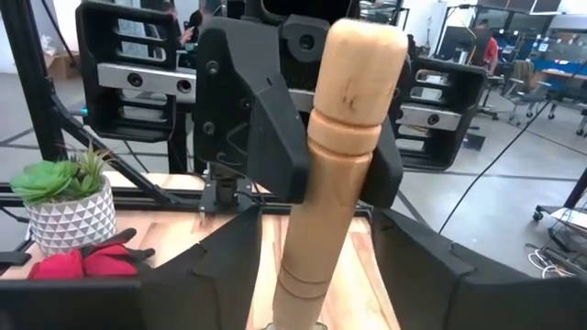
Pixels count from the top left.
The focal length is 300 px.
TCP to the handle located at (x=344, y=137), side/vertical/depth components?
Right by 0 cm, then up by 4 cm, then back by 3 cm
